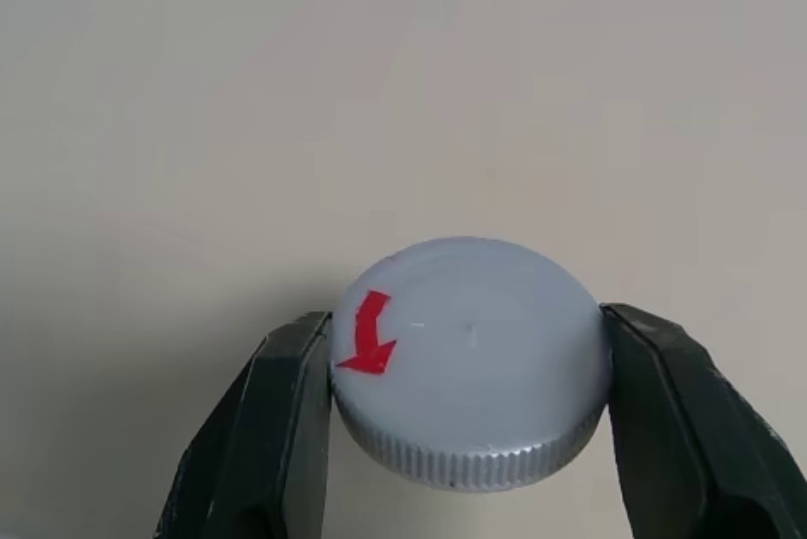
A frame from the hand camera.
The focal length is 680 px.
(1) I'd like to know the width of the round grey cap at (471, 353).
a. 10 centimetres
b. 2 centimetres
c. 5 centimetres
d. 1 centimetre
Solution: c
(2) Depth reading at the round grey cap at (471, 353)?
a. 20 centimetres
b. 11 centimetres
Solution: b
